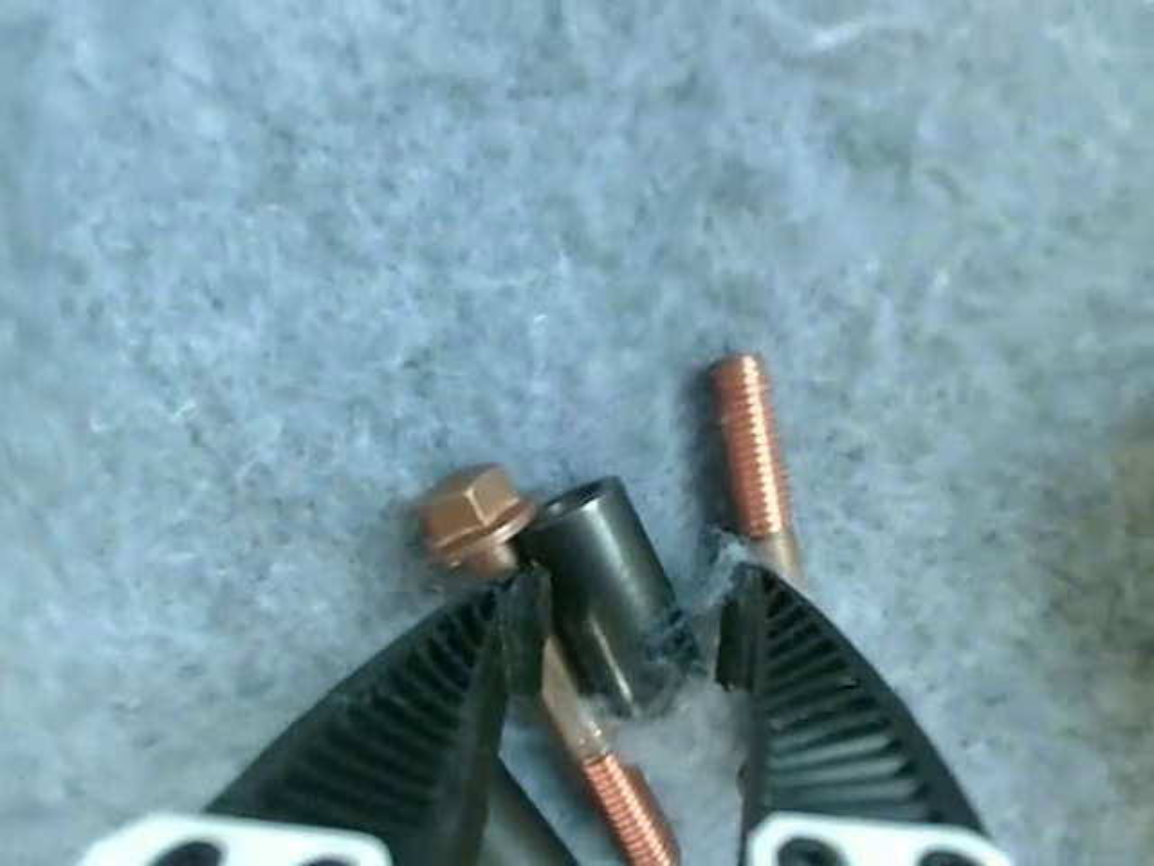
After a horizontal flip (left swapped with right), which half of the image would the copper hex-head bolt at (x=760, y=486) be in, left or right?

left

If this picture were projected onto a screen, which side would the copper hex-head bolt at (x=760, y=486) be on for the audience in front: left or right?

right

